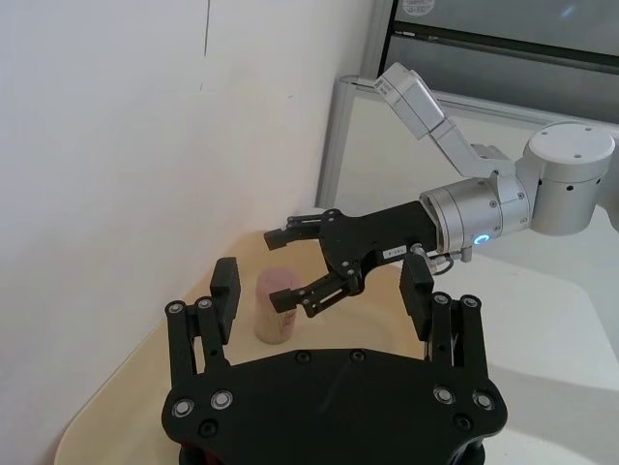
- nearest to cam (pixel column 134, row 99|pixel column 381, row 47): pixel column 134, row 99
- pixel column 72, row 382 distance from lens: 10.2 inches
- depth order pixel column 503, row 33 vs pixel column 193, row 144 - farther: pixel column 503, row 33
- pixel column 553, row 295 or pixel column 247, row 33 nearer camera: pixel column 247, row 33
